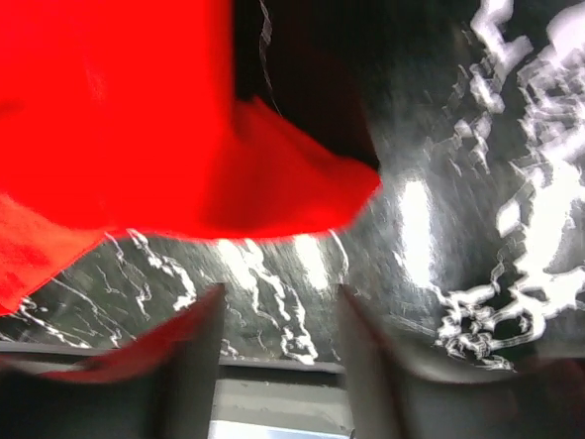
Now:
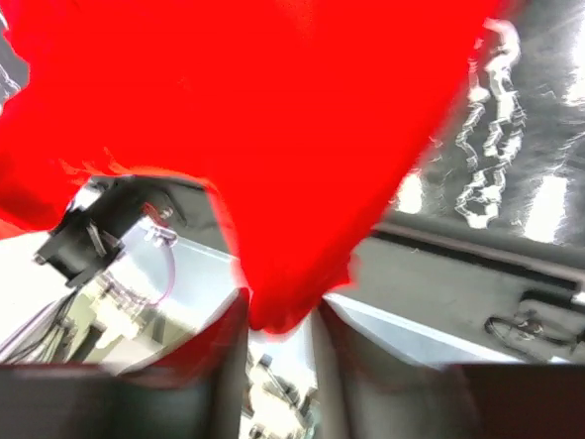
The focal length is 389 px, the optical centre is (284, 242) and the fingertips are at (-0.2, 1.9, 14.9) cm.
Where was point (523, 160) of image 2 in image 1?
[314, 319]
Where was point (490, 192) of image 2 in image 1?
[303, 340]
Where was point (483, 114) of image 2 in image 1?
[261, 292]
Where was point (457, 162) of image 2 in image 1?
[263, 325]
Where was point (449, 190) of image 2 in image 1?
[269, 343]
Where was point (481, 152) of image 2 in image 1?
[277, 316]
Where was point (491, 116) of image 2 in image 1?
[270, 292]
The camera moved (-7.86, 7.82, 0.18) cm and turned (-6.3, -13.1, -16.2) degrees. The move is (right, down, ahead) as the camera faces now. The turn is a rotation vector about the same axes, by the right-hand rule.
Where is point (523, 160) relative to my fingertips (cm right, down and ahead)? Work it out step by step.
In image 1: (314, 319)
Lens distortion: small
Corrected for the turn = (314, 319) rotated by (6.3, 13.1, 16.2) degrees = (387, 296)
Disparity in x = 387 - 523 = -136 px
Pixels from centre = 387 - 284 = 103 px
Depth = (focal length × move right - pixels from centre × move ahead) / disparity = (389 × (-7.86) - 103 × 0.18) / (-136) = (-3057.54 - 18.54) / (-136) = -3076.08 / (-136) = 22.6 cm
Right of the camera ≈ 14.1 cm
Down from the camera ≈ -4.8 cm
From the fingertips = (right, down, depth) - fingertips = (14.1, -4.8, 22.6) - (-0.2, 1.9, 14.9) = (14.3, -6.7, 7.7) cm
Between the fingers? no
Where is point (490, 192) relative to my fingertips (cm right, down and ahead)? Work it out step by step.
In image 1: (303, 340)
Lens distortion: small
Corrected for the turn = (303, 340) rotated by (6.3, 13.1, 16.2) degrees = (369, 312)
Disparity in x = 369 - 490 = -121 px
Pixels from centre = 369 - 284 = 85 px
Depth = (focal length × move right - pixels from centre × move ahead) / disparity = (389 × (-7.86) - 85 × 0.18) / (-121) = (-3057.54 - 15.3) / (-121) = -3072.84 / (-121) = 25.4 cm
Right of the camera ≈ 13.6 cm
Down from the camera ≈ -3.3 cm
From the fingertips = (right, down, depth) - fingertips = (13.6, -3.3, 25.4) - (-0.2, 1.9, 14.9) = (13.8, -5.2, 10.5) cm
Between the fingers? no
